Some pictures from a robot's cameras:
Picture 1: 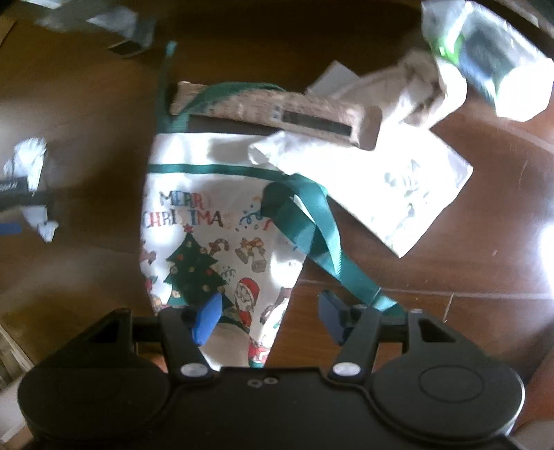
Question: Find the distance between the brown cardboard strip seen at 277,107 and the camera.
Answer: 149 millimetres

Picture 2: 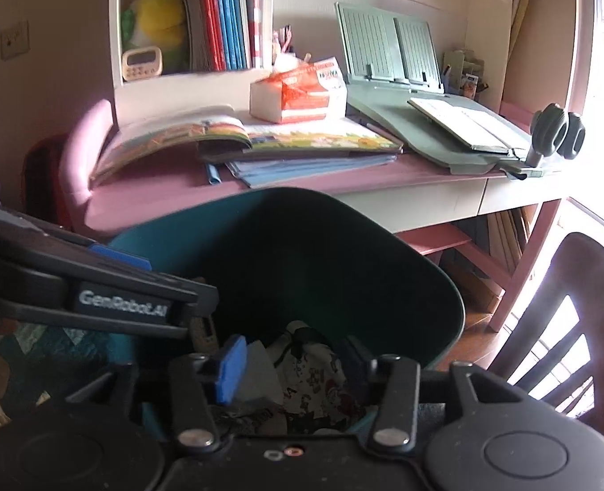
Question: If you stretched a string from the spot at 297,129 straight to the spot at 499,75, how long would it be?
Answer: 897 millimetres

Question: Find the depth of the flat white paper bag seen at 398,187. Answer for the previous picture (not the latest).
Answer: 153 millimetres

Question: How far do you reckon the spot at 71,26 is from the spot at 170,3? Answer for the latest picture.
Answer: 287 millimetres

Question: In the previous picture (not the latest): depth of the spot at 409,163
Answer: 148 millimetres

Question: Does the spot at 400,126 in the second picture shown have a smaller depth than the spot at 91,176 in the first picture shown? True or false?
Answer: False

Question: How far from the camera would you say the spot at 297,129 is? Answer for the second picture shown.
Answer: 432 millimetres

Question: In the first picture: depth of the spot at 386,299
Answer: 163 millimetres

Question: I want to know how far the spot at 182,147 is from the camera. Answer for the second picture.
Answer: 400 millimetres

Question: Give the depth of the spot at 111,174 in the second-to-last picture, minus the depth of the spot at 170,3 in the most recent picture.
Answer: -270 millimetres

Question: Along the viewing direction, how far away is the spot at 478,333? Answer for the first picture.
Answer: 170 millimetres

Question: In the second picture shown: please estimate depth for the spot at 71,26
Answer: 505 millimetres

